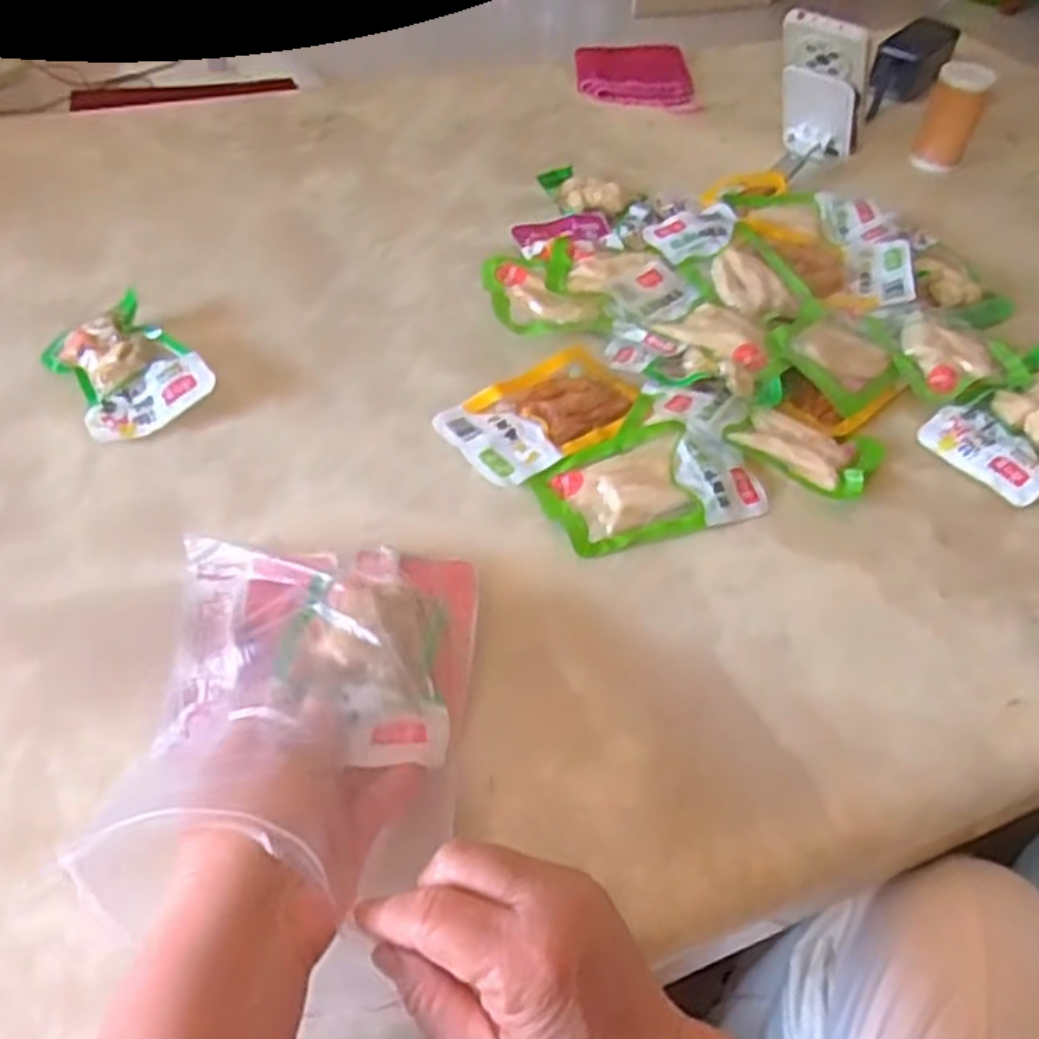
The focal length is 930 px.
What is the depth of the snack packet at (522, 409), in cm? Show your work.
Endpoints: (466, 461), (623, 378)
Actual span ≈ 11.7 cm
Span in the image = √((623 − 466)² + (461 − 378)²) = 178 px
Depth = focal length × actual span / span in the image = 930 × 11.7 / 178 = 61.1 cm
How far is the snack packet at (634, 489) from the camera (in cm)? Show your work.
Endpoints: (543, 512), (746, 462)
Actual span ≈ 12.8 cm
Span in the image = √((746 − 543)² + (512 − 462)²) = 209 px
Depth = focal length × actual span / span in the image = 930 × 12.8 / 209 = 57.0 cm
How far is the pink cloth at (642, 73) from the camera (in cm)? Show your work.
Endpoints: (576, 77), (692, 77)
Actual span ≈ 12.8 cm
Span in the image = 692 − 576 = 116 px
Depth = focal length × actual span / span in the image = 930 × 12.8 / 116 = 102.6 cm
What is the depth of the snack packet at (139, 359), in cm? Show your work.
Endpoints: (87, 431), (201, 356)
Actual span ≈ 8.9 cm
Span in the image = √((201 − 87)² + (431 − 356)²) = 136 px
Depth = focal length × actual span / span in the image = 930 × 8.9 / 136 = 60.9 cm
